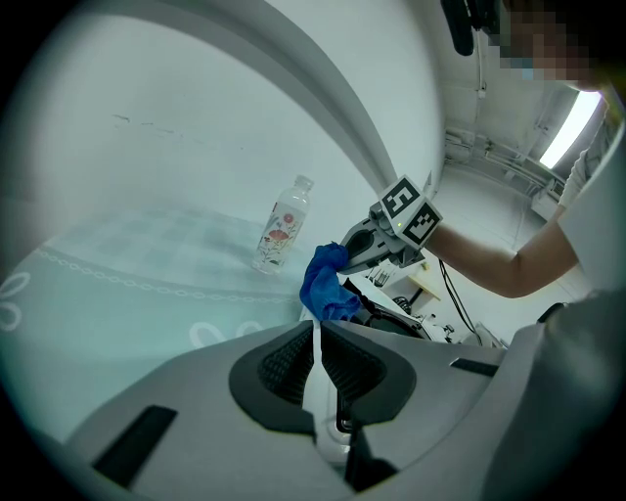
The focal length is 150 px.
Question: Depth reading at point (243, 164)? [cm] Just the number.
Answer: 50.2

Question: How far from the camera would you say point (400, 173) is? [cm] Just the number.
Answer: 103.8

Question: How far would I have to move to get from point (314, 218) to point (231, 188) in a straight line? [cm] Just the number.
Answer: 50.6

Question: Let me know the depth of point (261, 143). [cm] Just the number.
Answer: 49.9

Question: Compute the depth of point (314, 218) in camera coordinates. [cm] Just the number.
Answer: 89.9

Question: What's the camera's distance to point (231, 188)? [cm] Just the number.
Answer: 52.0

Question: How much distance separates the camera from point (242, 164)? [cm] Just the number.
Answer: 50.0

